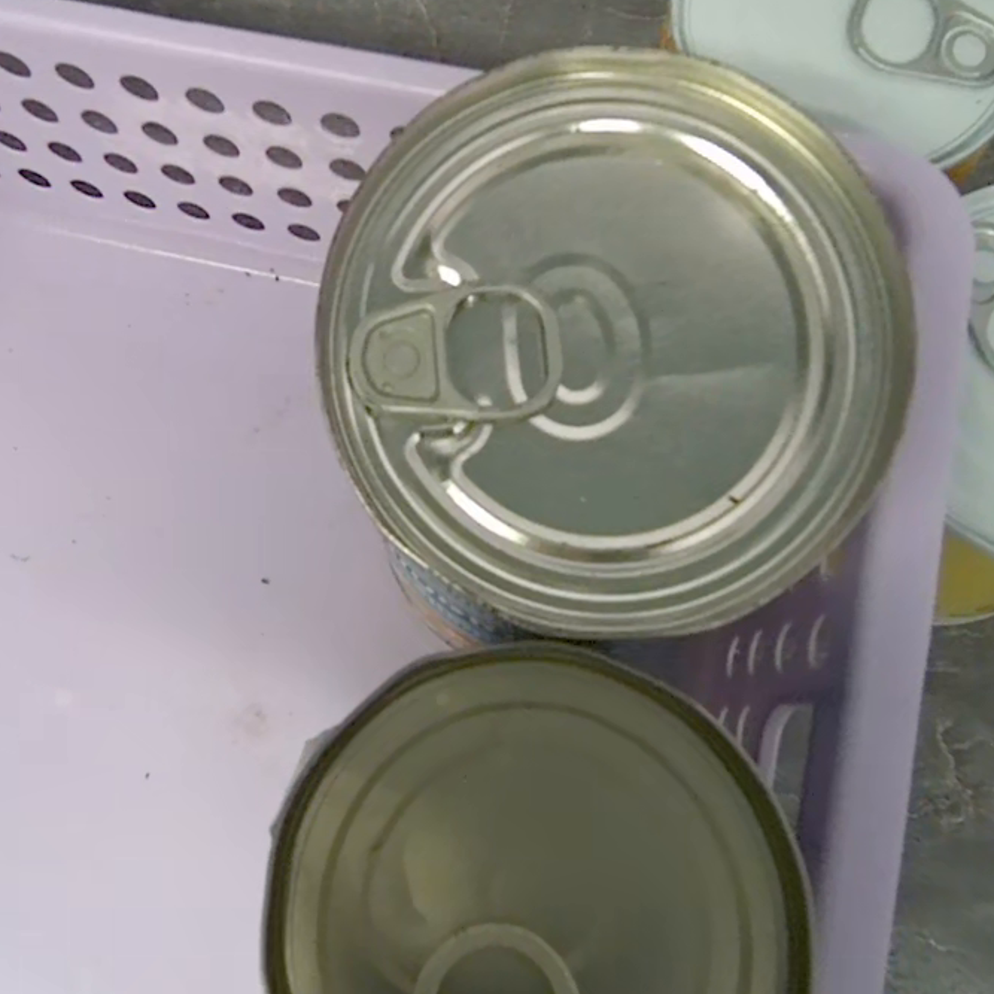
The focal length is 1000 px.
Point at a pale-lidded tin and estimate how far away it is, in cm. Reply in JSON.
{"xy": [616, 285], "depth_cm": 14.7}
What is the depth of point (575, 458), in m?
0.143
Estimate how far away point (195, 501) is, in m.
0.260
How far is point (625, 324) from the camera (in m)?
0.146
